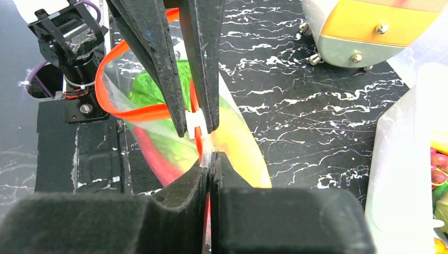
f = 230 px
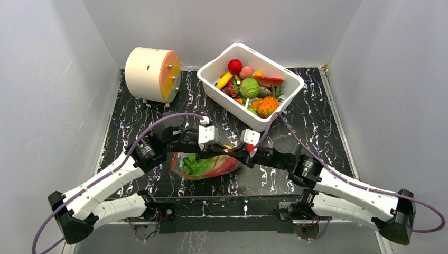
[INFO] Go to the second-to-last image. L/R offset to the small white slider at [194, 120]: 0.6 cm to the left.
